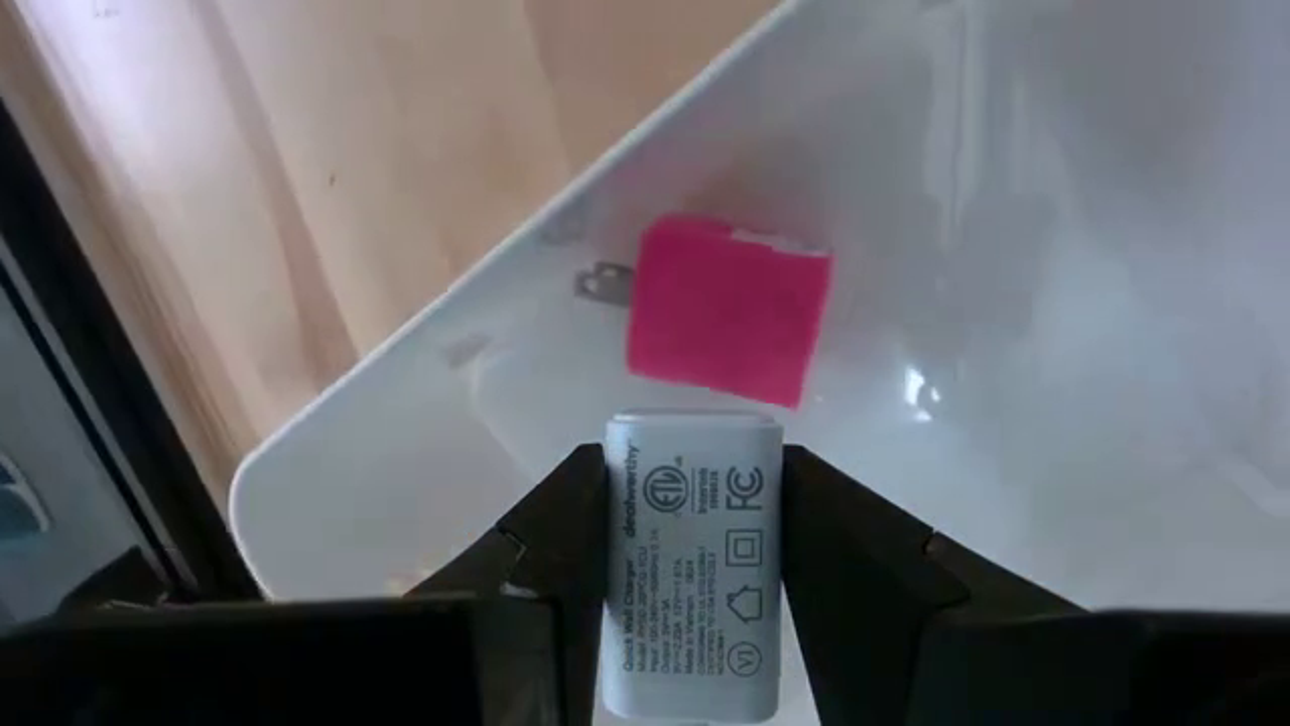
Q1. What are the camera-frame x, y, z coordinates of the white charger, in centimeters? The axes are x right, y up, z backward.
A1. (0.6, -2.9, -9.5)

